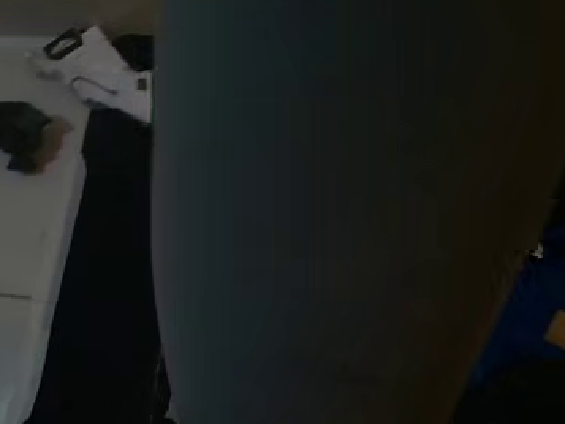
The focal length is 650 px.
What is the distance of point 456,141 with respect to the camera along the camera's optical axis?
68 mm

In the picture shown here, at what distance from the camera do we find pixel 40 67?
30.35 inches

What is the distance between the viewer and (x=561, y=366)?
0.599 m

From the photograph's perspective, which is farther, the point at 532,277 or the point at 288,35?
the point at 532,277

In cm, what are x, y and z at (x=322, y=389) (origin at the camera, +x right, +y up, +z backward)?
(0.4, -1.7, -6.0)

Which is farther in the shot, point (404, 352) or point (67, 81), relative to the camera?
point (67, 81)

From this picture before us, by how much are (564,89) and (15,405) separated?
739mm

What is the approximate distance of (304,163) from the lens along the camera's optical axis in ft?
0.230

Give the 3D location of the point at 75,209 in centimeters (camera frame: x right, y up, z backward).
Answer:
(-24.5, 0.3, -74.5)

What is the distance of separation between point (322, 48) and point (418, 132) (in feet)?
0.043

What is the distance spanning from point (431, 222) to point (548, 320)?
63.9 centimetres

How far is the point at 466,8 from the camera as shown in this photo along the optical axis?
0.064 meters

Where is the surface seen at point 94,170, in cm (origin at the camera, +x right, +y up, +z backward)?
(-22.4, 5.0, -75.7)

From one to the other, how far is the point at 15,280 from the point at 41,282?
3.6 cm

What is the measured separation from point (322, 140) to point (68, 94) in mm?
783

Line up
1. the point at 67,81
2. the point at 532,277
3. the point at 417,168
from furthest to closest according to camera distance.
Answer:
1. the point at 67,81
2. the point at 532,277
3. the point at 417,168

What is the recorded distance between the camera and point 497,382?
0.602 m

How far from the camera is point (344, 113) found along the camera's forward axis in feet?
0.224

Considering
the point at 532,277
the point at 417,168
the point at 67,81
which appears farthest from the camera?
the point at 67,81

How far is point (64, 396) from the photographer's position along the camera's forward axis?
26.31 inches

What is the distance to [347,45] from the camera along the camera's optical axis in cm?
6.6
